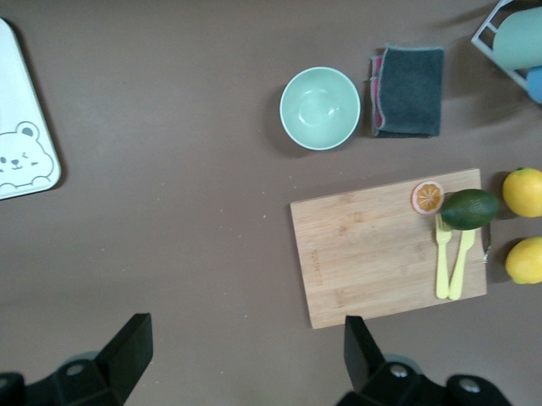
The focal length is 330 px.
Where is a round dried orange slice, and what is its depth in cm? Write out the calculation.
Location: (428, 194)
Endpoints: (428, 181), (428, 214)
Size in pixels = 214 − 181 = 33 px
Real size ≈ 5.7 cm
Distance from the camera = focal length × real size ÷ size in pixels = 330 × 5.7 ÷ 33 = 57.0 cm
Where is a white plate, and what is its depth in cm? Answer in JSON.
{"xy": [29, 161], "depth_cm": 52.6}
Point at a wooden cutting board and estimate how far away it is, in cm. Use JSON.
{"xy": [367, 249], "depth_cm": 56.9}
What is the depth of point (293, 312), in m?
0.60
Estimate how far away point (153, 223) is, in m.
0.56
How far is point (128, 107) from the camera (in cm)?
52.2
